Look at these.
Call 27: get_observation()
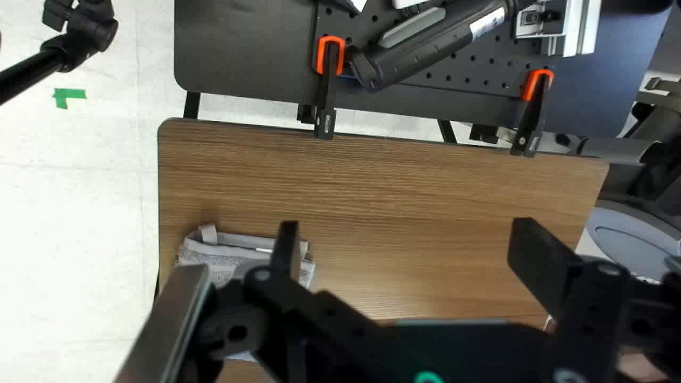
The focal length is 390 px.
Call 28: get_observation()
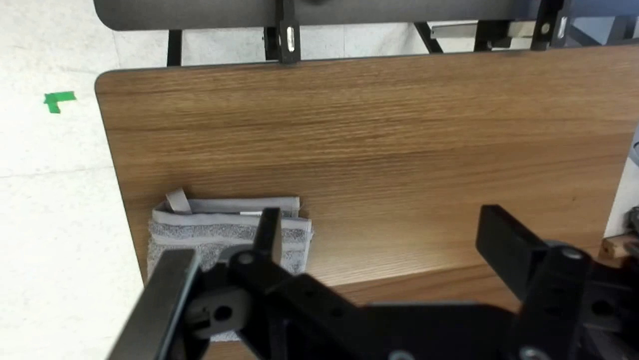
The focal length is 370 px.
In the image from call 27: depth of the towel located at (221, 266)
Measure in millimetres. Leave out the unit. 490
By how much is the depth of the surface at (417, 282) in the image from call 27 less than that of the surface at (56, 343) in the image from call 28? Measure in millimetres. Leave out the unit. 684
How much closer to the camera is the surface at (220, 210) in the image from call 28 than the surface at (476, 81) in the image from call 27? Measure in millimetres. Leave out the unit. 68
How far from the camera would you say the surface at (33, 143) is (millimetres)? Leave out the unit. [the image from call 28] 1012
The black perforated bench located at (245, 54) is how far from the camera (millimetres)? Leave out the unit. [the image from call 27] 423
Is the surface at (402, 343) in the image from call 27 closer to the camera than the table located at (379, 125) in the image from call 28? Yes.
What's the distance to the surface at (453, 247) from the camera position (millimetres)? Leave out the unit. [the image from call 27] 580
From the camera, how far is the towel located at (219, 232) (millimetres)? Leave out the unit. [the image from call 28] 404
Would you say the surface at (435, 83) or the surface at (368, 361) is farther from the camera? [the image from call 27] surface at (435, 83)
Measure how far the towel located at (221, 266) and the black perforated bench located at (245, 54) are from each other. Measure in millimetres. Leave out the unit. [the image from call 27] 256
